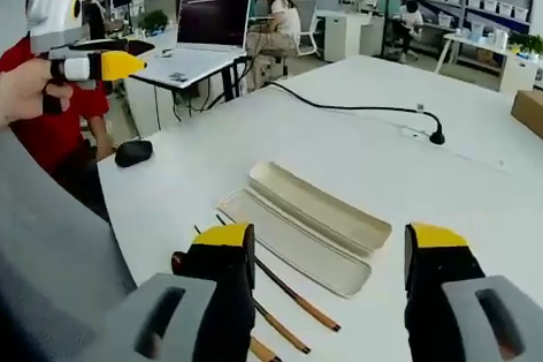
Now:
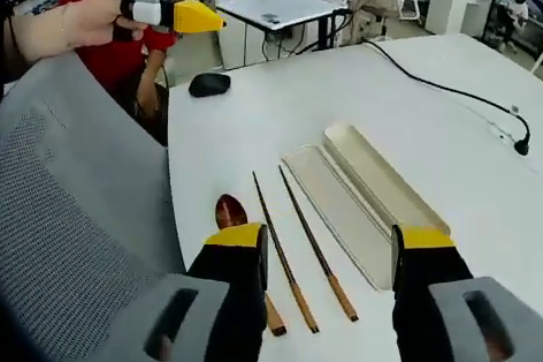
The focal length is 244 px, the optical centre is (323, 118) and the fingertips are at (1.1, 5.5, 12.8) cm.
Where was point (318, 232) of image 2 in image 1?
[269, 262]
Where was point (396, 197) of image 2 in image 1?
[332, 214]
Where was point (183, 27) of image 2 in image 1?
[111, 75]
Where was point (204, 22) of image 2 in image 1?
[129, 68]
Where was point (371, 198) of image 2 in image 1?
[309, 222]
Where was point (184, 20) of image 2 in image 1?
[111, 69]
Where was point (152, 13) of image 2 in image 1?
[82, 67]
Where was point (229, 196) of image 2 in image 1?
[180, 252]
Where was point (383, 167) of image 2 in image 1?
[312, 192]
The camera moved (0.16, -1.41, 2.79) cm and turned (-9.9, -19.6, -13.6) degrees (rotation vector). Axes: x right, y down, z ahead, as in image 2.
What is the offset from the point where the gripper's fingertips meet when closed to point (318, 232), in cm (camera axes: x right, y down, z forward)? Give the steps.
Same point in image 1: (269, 262)
Lens distortion: too large to triangulate
Depth: about 27.3 cm
Right of the camera: about -0.7 cm
Down from the camera: about 13.8 cm
From the fingertips = (right, down, depth) - fingertips = (-0.7, 13.8, 27.3) - (1.1, 5.5, 12.8) = (-1.8, 8.3, 14.5) cm
If I closed now, would that point be between the fingertips? no
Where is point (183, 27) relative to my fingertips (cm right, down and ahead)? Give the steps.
Same point in image 1: (111, 75)
Lens distortion: too large to triangulate
Depth: about 17.9 cm
Right of the camera: about -12.4 cm
Down from the camera: about -8.1 cm
From the fingertips = (right, down, depth) - fingertips = (-12.4, -8.1, 17.9) - (1.1, 5.5, 12.8) = (-13.5, -13.6, 5.1) cm
If I closed now, would that point be between the fingertips? no
